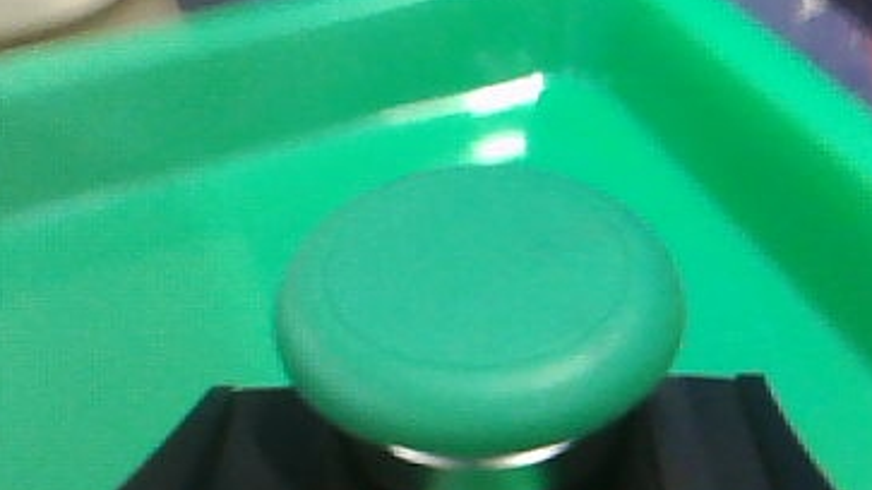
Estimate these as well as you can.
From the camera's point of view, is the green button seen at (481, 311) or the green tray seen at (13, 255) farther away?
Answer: The green tray.
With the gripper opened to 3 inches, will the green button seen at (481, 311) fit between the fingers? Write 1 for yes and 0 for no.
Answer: 1
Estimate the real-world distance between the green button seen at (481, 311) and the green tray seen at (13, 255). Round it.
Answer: Roughly 7 inches.
